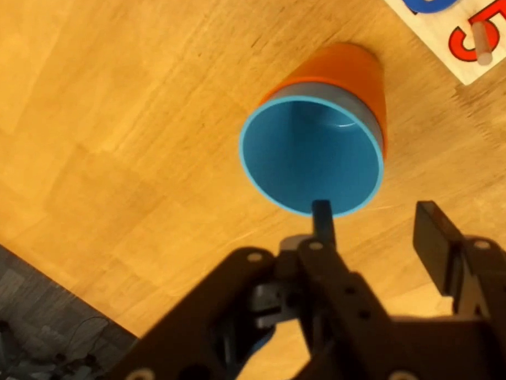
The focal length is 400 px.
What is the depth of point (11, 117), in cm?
40.2
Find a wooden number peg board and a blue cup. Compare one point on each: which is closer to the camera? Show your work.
Wooden number peg board: at (493, 4), depth ≈ 23.0 cm
Blue cup: at (311, 139), depth ≈ 29.1 cm
Comparison: 23.0 < 29.1
Closer: wooden number peg board
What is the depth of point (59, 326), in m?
2.67
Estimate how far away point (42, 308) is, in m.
2.58
